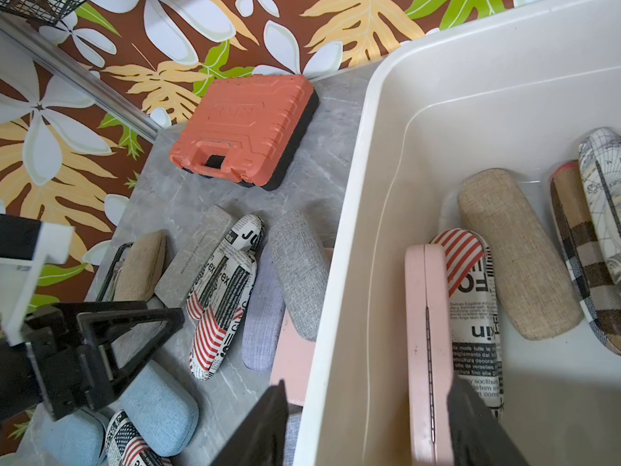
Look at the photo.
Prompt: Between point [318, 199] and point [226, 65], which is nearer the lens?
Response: point [318, 199]

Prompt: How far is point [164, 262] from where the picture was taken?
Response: 24.0 inches

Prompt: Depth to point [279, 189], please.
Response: 20.6 inches

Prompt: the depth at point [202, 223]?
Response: 21.2 inches

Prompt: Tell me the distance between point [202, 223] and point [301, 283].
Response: 10.5 inches

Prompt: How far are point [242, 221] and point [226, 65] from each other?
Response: 14.0 inches

